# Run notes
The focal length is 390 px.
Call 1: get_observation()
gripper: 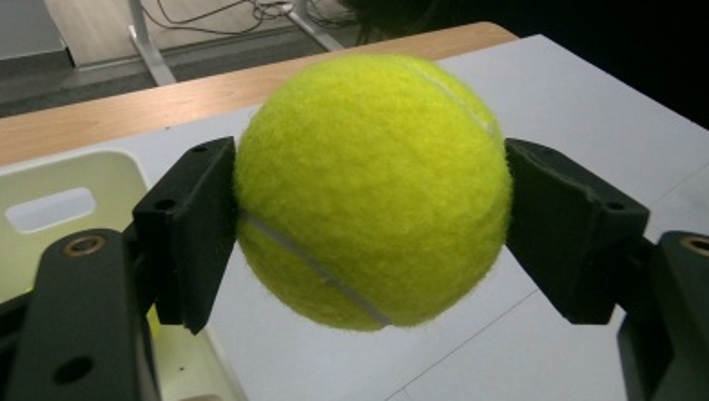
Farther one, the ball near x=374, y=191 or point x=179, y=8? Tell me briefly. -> I think point x=179, y=8.
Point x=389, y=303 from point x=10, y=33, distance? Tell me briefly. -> It comes to 186 centimetres.
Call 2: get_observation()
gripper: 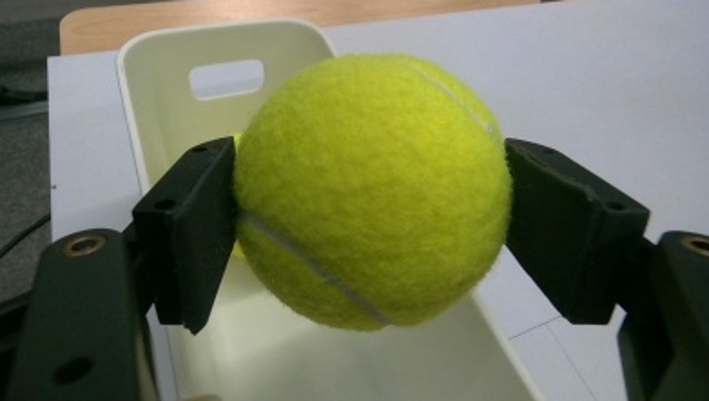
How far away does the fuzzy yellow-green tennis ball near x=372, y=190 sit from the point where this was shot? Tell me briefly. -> Estimated at 8 centimetres.
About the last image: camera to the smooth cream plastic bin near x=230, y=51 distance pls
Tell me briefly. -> Approximately 20 centimetres.
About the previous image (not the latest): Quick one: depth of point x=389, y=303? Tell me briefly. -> Its depth is about 9 centimetres.
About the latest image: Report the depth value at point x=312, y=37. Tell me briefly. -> Depth: 20 centimetres.
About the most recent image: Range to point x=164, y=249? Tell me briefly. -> Close to 7 centimetres.
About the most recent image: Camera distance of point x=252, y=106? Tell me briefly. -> I'd estimate 23 centimetres.
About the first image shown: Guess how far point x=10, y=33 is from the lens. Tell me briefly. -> Depth: 134 centimetres.
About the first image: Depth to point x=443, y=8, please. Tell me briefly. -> Looks like 159 centimetres.
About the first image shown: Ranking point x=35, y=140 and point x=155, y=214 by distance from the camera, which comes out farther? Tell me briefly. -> Point x=35, y=140 is further away.
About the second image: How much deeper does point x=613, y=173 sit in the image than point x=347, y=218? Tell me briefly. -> Roughly 23 centimetres.
